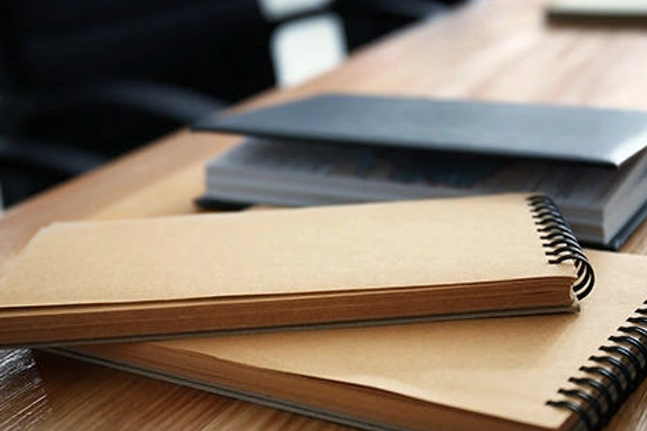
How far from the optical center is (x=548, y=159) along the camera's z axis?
530 mm

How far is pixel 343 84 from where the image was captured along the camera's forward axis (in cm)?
95

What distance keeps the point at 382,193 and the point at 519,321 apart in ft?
0.60

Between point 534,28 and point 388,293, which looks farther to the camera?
point 534,28

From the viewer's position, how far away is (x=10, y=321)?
0.45m

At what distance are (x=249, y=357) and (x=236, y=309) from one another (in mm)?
24

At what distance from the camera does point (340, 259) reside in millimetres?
474

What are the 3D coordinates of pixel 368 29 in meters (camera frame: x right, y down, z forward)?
(0.08, -0.31, 1.71)

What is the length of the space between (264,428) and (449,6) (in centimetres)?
155

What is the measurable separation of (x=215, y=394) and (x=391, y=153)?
251 mm

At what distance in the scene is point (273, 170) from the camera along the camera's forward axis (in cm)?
64

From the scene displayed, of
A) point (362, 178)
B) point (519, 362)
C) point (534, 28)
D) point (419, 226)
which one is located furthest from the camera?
point (534, 28)

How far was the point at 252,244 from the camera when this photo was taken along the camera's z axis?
501 millimetres

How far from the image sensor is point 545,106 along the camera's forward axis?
2.13ft

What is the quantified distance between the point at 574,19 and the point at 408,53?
21cm

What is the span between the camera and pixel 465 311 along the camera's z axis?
17.4 inches

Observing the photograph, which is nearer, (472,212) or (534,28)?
(472,212)

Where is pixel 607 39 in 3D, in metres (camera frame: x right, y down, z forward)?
(0.29, -0.18, 1.04)

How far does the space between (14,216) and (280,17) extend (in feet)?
2.79

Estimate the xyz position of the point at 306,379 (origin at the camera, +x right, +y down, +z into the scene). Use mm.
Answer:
(-7, 66, 415)

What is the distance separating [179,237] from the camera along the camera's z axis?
0.52m

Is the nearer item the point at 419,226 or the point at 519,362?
the point at 519,362

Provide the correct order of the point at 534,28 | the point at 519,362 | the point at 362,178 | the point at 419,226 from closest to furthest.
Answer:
1. the point at 519,362
2. the point at 419,226
3. the point at 362,178
4. the point at 534,28
